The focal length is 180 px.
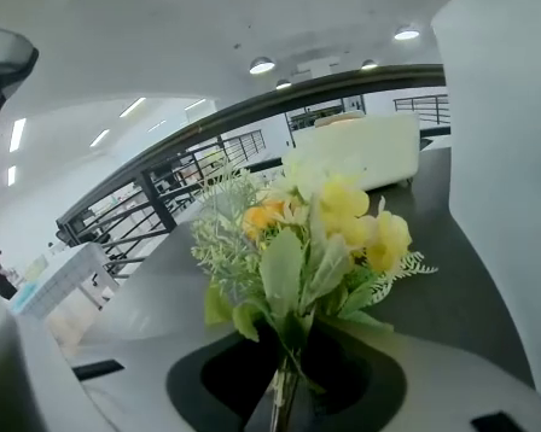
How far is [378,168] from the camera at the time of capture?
250 millimetres

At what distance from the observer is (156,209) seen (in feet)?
2.893

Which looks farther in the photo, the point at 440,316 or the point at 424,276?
the point at 424,276

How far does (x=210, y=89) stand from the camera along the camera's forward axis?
12.267 ft

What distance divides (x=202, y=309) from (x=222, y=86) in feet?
17.355

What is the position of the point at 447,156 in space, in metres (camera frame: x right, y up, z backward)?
(0.454, 0.162, -0.333)

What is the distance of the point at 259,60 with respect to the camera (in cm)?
291.1

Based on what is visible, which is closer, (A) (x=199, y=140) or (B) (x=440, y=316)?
(B) (x=440, y=316)

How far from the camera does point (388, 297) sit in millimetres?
126

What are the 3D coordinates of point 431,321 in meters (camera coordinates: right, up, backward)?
(0.117, -0.080, -0.092)

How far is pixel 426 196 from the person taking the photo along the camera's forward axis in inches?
8.75

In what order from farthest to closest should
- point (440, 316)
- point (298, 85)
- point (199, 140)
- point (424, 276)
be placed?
point (199, 140)
point (298, 85)
point (424, 276)
point (440, 316)

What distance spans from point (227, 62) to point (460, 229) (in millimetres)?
5253

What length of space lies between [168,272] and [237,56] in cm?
520.5

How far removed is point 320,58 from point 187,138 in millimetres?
6034

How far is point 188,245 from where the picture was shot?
0.362m

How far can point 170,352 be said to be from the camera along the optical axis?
0.158 metres
